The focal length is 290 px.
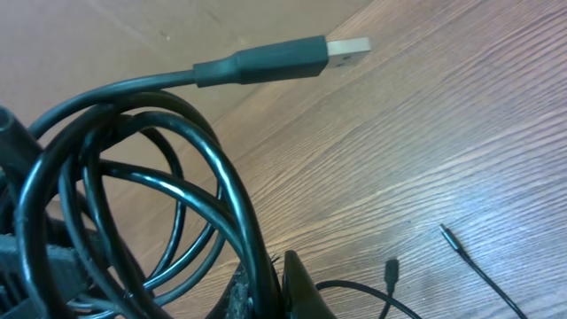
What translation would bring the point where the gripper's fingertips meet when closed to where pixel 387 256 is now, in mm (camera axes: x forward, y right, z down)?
(271, 137, 91)

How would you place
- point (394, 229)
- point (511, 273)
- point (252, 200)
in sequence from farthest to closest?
point (252, 200) → point (394, 229) → point (511, 273)

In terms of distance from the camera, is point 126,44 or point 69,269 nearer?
point 69,269

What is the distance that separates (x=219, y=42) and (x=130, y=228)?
582mm

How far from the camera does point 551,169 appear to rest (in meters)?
0.300

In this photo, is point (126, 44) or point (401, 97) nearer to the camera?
point (401, 97)

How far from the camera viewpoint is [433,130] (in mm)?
393

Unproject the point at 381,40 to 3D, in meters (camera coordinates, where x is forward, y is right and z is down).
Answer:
(0.517, 0.182, -0.213)

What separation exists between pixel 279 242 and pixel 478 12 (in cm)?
46.6

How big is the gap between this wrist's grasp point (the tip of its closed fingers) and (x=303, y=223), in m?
0.380

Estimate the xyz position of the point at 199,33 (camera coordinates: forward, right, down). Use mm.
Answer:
(576, -163, -251)

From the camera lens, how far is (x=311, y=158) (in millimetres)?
509

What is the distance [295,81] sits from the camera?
623 millimetres

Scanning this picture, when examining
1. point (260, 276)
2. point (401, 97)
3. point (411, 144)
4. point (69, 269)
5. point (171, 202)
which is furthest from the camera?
point (171, 202)

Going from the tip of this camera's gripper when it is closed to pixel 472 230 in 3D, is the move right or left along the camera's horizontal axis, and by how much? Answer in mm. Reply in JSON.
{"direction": "right", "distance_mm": 216}

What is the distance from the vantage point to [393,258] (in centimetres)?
36.1

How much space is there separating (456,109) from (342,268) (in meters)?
0.266

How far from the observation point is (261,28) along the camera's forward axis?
58.9cm

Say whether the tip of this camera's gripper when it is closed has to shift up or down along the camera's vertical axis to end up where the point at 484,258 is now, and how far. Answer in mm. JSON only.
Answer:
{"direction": "down", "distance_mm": 73}

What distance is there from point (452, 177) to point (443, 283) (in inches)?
4.94

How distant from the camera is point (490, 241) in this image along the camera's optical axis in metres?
0.308

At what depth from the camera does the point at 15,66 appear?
0.564 metres

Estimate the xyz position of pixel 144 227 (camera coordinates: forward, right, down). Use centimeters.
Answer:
(77.5, -36.9, 18.7)

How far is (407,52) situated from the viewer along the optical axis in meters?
0.471

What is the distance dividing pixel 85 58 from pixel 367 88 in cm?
55.8

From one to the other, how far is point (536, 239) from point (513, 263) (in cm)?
3.3

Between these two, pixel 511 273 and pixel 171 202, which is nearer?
pixel 511 273
